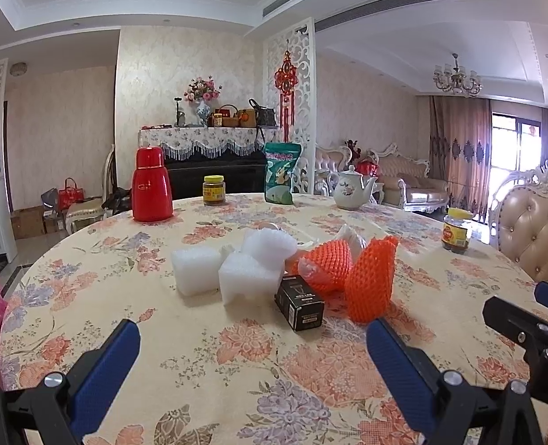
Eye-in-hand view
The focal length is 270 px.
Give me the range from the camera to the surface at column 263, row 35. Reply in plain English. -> The surface at column 263, row 35 sits about 2.84m away.
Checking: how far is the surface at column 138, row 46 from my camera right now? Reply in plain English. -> Looks like 2.26m.
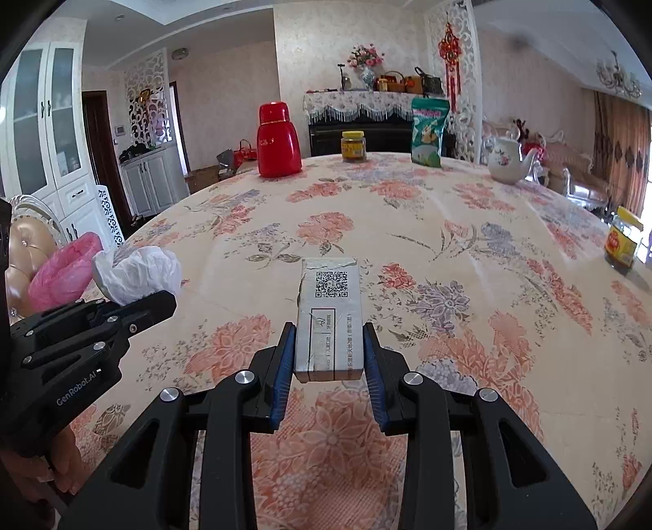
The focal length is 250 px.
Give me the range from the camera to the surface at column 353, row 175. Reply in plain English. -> The surface at column 353, row 175 sits about 0.65m away.
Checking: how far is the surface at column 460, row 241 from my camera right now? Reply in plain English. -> Looks like 0.33m.
